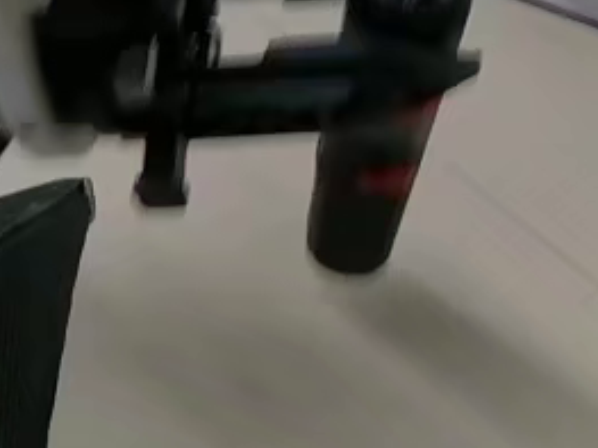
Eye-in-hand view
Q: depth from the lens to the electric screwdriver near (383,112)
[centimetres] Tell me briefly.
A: The depth of the electric screwdriver near (383,112) is 21.7 centimetres.
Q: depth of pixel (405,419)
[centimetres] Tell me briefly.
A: The depth of pixel (405,419) is 32.1 centimetres.
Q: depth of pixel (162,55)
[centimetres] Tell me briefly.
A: The depth of pixel (162,55) is 21.5 centimetres.
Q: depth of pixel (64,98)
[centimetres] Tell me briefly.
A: The depth of pixel (64,98) is 21.8 centimetres.
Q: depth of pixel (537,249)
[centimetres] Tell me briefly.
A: The depth of pixel (537,249) is 38.2 centimetres.
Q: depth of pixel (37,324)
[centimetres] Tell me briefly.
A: The depth of pixel (37,324) is 8.7 centimetres.
